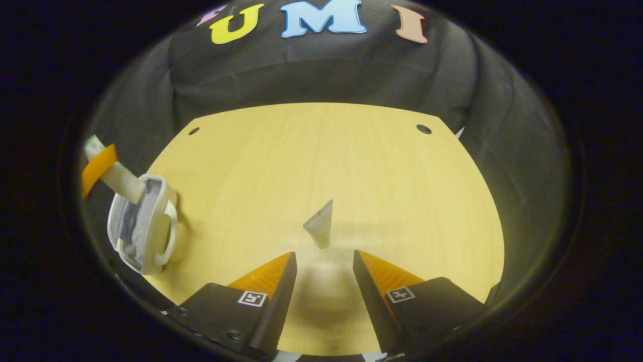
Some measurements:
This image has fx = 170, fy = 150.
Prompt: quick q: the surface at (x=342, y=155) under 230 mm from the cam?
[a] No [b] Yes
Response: a

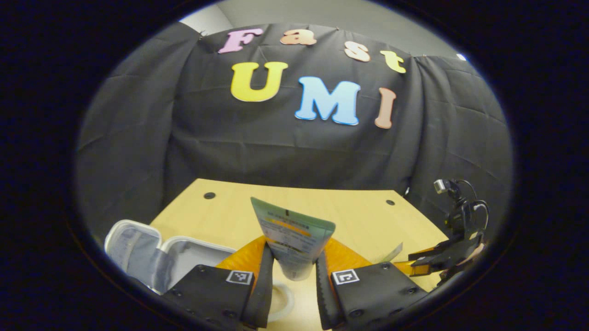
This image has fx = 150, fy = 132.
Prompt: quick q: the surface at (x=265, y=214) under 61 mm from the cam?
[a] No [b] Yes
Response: a

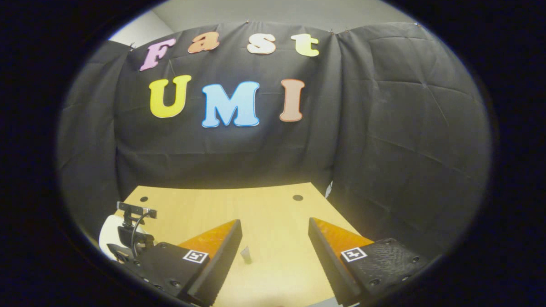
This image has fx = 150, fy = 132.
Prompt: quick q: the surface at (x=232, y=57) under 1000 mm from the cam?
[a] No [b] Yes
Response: b

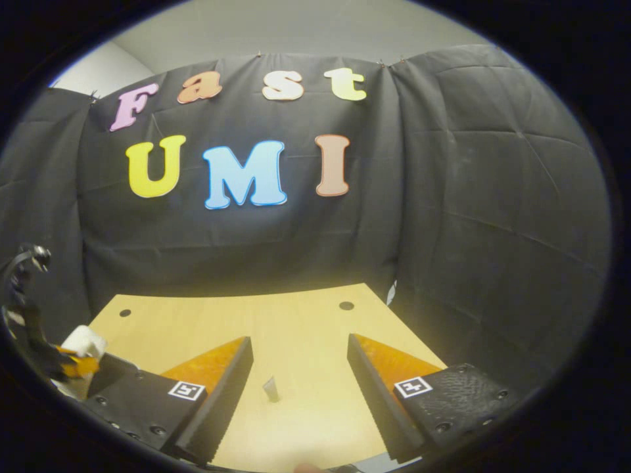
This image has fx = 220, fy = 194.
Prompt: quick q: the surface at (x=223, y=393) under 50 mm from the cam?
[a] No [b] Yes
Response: a

